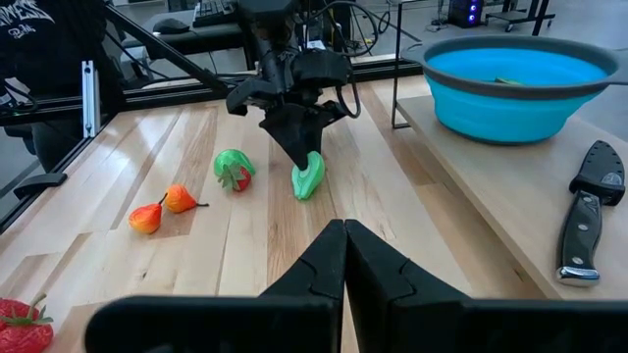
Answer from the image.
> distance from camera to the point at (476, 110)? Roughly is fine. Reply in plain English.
About 33 cm from the camera.
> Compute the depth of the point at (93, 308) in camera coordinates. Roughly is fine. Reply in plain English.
I'd estimate 29 cm.
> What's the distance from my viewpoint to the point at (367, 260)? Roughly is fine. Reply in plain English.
That's 7 cm.
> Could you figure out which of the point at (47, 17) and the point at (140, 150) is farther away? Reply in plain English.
Farther: the point at (47, 17)
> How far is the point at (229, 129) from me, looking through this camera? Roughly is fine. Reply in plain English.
The depth is 56 cm.
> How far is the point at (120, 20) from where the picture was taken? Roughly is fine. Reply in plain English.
58 cm or so.
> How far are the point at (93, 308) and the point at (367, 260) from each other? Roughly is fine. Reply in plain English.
31 cm
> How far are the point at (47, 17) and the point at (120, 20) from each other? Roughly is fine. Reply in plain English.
Best guess: 89 cm.
